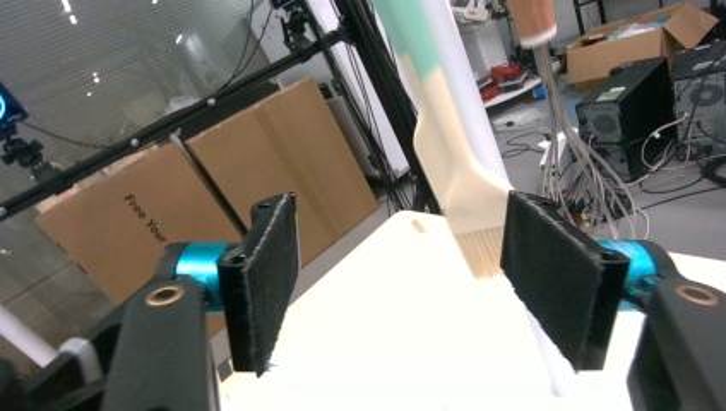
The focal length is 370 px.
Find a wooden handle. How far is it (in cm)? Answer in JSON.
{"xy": [529, 19], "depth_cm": 15.5}
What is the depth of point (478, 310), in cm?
44.5
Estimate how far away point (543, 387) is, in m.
0.323
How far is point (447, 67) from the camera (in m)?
0.187
